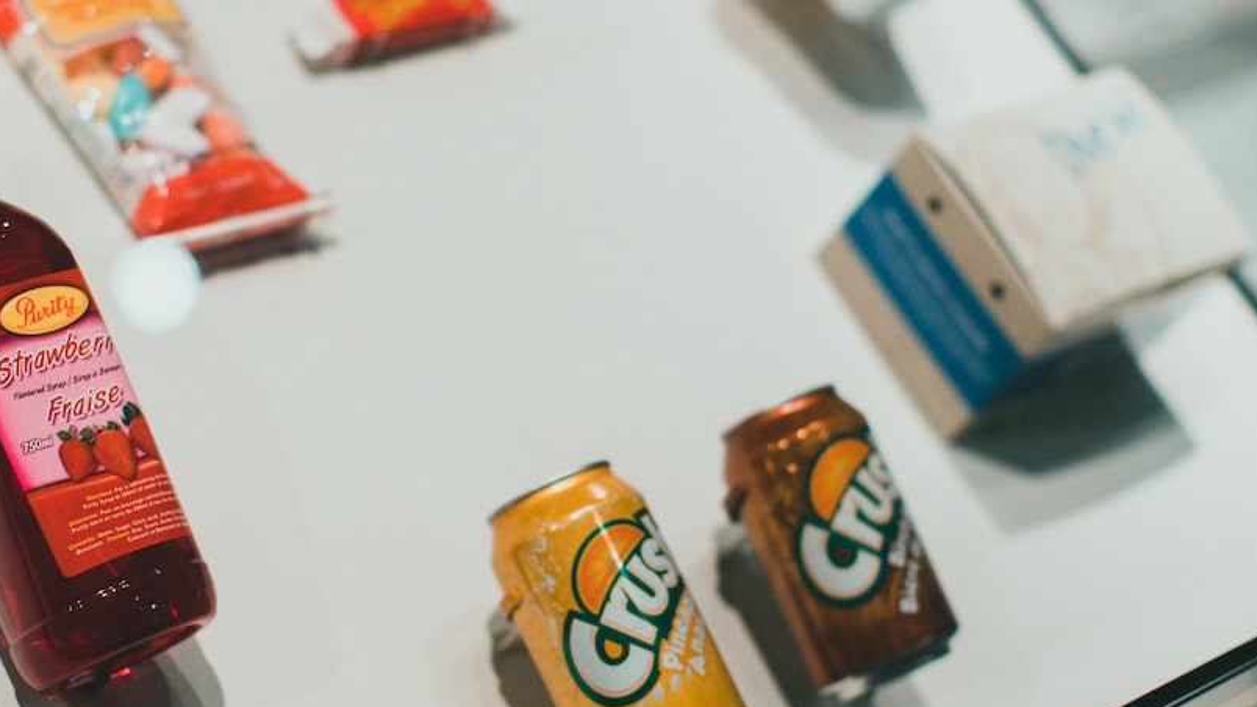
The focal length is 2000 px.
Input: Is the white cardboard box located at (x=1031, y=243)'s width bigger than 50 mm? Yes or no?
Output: yes
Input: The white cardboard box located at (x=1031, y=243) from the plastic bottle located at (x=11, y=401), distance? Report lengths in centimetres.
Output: 44 cm
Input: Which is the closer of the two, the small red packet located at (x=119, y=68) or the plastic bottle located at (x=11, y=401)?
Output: the plastic bottle
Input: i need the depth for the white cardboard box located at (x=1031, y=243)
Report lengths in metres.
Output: 0.88 m
